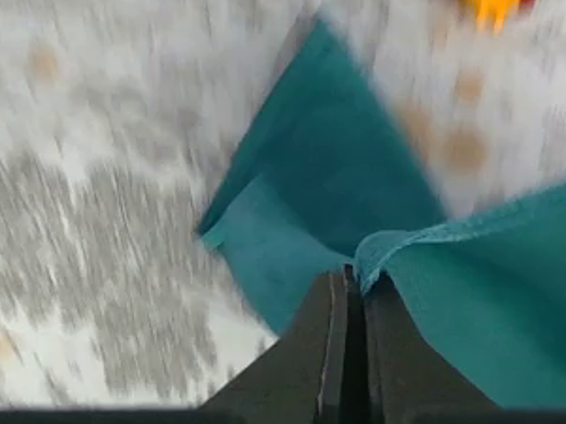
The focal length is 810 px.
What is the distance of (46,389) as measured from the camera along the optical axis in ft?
1.249

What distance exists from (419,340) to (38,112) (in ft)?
1.040

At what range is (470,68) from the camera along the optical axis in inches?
18.64

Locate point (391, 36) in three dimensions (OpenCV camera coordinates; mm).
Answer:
(63, -100, 455)

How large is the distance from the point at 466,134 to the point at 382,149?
0.062 m

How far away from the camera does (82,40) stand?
1.301ft

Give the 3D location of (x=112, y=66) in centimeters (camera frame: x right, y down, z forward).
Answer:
(-8.1, -7.1, 40.1)

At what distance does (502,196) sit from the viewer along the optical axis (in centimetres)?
47.5

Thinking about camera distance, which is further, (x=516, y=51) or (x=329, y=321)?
(x=516, y=51)

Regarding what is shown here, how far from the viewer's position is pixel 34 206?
0.384 m

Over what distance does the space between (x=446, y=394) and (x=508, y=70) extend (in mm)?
428

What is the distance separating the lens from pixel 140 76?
405 millimetres

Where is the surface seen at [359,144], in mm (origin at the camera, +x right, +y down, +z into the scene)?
(42, -37, 436)

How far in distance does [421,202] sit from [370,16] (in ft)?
0.359

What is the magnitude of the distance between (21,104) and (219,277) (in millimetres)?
124

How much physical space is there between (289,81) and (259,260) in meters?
0.097

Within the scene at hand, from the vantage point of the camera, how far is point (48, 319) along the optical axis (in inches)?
15.06

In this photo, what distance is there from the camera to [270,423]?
0.080 metres

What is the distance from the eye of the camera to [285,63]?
43.2cm
